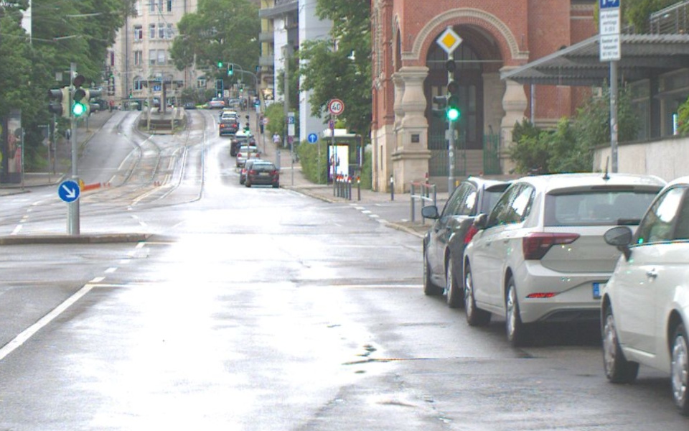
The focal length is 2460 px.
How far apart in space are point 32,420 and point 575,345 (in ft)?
19.5

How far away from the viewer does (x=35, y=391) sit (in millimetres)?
17772

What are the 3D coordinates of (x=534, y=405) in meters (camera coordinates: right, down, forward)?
(1.31, 1.30, 17.05)

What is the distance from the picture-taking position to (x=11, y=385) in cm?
1836

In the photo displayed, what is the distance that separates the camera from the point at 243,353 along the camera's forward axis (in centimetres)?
2127

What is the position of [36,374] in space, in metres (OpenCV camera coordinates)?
(-2.41, 1.24, 19.16)

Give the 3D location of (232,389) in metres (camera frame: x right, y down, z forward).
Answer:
(-0.81, 1.26, 17.92)

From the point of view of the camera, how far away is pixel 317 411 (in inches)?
666

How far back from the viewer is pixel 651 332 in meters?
16.7

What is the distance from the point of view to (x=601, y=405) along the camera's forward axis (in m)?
17.0

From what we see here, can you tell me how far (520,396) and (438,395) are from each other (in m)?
0.69

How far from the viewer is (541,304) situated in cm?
2048

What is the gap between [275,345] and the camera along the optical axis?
72.8 ft

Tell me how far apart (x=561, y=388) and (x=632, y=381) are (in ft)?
3.39

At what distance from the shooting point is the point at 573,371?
19.9 metres
